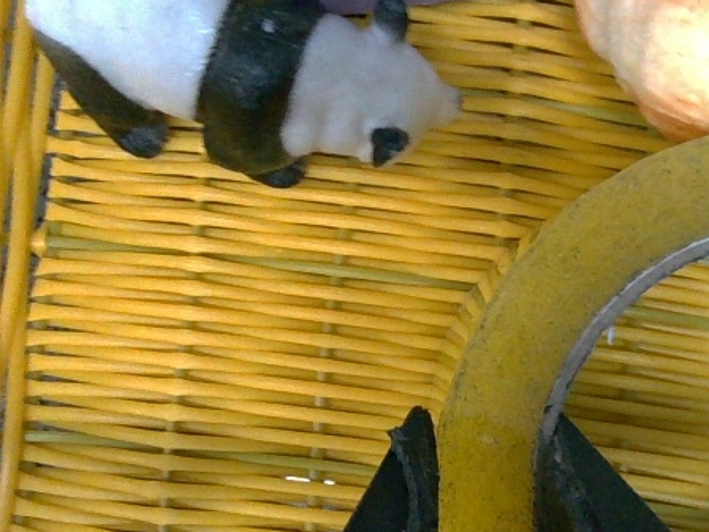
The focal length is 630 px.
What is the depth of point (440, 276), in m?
0.145
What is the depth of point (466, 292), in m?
0.146
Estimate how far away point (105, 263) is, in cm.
14.2
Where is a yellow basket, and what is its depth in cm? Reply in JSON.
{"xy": [190, 352], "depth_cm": 14.3}
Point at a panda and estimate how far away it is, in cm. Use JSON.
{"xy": [155, 30], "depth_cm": 10.2}
